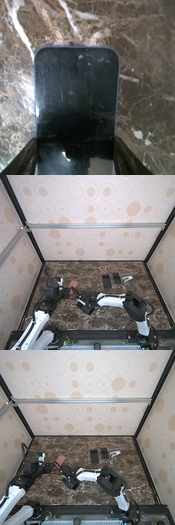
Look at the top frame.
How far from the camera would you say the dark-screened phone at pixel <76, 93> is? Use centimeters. Looks like 8.6 cm.
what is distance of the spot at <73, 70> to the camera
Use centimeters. 8.3 cm, roughly.
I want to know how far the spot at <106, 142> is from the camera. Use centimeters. The spot at <106, 142> sits about 9.7 cm away.
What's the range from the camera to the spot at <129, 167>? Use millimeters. It's 70 mm away.
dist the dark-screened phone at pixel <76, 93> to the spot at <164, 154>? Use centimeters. Close to 10.6 cm.
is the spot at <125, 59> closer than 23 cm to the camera Yes
